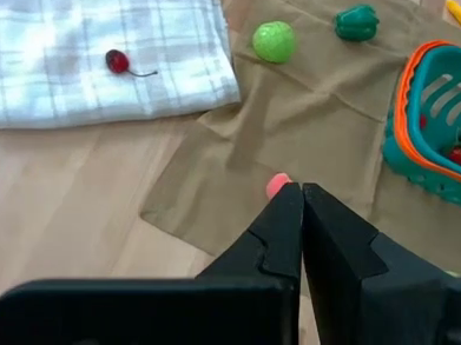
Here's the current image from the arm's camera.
Question: Does the right side of the frame lie nearer to the red cherry at pixel column 117, row 58 than the left side does?
[a] yes
[b] no
Answer: [b] no

Question: If the ratio of the length of the green pepper at pixel column 355, row 21 to the length of the white cloth at pixel column 61, row 8 were reported as less than 1, would that be an error?
[a] no
[b] yes
Answer: [a] no

Question: If a scanner read the photo column by column starting from the right, which would it reach first: the green pepper at pixel column 355, row 21 or the red cherry at pixel column 117, row 58?
[a] the red cherry
[b] the green pepper
Answer: [b] the green pepper

Question: The green pepper at pixel column 355, row 21 should sit in the middle of the final image. Adding canvas is not allowed, only trimming: which side, right or left?
[a] left
[b] right
Answer: [a] left

